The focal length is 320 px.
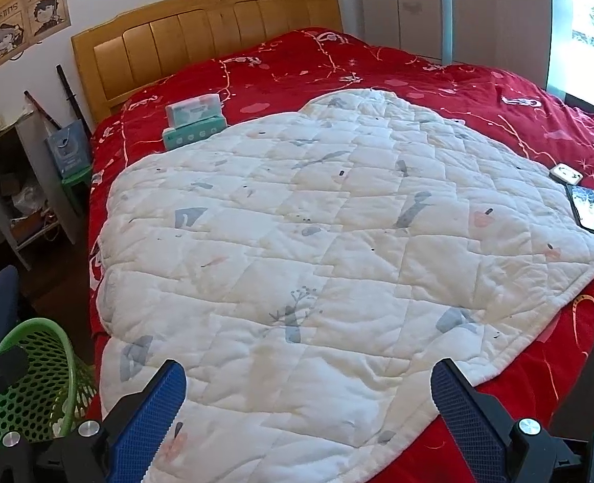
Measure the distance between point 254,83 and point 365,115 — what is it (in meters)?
0.780

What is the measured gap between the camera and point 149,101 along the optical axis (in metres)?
1.308

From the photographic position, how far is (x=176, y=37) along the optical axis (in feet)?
4.810

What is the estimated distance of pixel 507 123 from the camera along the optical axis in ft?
2.092

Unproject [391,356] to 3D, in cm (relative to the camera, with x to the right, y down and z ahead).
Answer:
(7.0, 8.4, 21.3)

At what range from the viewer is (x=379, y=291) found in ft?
0.860

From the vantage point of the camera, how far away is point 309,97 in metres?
0.879

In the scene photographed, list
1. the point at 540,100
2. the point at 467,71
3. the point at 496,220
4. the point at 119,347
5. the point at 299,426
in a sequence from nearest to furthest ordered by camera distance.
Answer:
the point at 299,426 → the point at 119,347 → the point at 496,220 → the point at 540,100 → the point at 467,71

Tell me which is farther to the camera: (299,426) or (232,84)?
(232,84)

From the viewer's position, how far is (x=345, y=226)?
350 mm

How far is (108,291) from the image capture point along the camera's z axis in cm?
31.5

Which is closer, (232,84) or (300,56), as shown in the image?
(232,84)

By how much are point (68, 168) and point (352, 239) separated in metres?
1.827

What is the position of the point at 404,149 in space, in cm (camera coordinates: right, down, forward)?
(18.4, -16.3, 51.1)

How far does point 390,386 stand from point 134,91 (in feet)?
6.220

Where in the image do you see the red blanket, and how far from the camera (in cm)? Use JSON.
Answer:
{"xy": [460, 81], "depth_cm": 107.1}

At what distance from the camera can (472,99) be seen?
882 millimetres

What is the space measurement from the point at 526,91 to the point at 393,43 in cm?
132.0
